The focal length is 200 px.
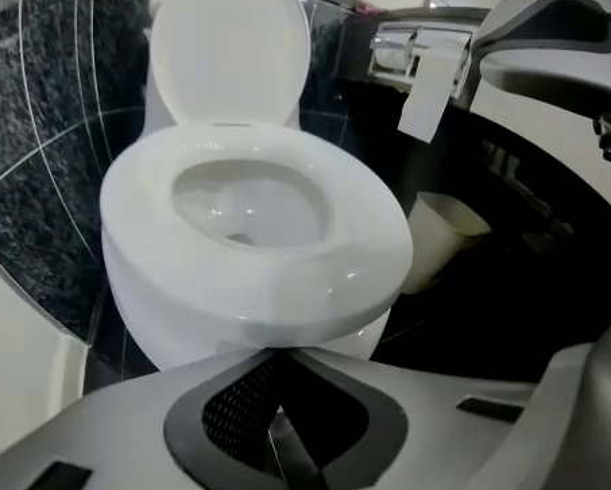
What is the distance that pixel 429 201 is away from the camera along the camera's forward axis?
2.056 feet

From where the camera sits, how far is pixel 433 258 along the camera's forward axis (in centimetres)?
55.6

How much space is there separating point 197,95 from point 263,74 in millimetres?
156

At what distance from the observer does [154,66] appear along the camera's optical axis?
26.3 centimetres

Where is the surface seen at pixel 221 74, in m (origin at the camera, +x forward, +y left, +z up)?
(0.340, 0.170, 0.370)

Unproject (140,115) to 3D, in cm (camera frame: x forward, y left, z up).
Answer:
(47.1, 52.5, 43.0)

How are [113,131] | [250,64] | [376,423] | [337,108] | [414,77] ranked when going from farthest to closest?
[337,108]
[113,131]
[414,77]
[250,64]
[376,423]

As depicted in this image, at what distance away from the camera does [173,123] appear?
0.34 m

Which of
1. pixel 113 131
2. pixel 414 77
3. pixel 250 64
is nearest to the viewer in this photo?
pixel 250 64

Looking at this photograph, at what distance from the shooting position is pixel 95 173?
411mm

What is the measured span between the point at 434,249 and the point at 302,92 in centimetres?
68.0

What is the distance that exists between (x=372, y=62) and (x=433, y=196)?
455 millimetres

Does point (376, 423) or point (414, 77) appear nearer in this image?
point (376, 423)

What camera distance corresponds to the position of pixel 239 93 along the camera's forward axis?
37.6cm

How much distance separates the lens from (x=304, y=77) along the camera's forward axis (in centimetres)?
41.0

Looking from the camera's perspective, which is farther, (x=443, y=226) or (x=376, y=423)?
(x=443, y=226)

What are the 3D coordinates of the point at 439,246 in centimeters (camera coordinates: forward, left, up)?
(52.4, -36.9, -0.4)

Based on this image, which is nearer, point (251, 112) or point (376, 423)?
point (376, 423)

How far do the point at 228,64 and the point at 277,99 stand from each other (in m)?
0.14

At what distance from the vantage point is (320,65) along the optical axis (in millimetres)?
590

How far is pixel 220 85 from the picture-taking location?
13.78 inches

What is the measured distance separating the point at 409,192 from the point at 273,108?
58.3 cm

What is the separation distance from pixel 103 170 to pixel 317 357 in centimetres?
81.5
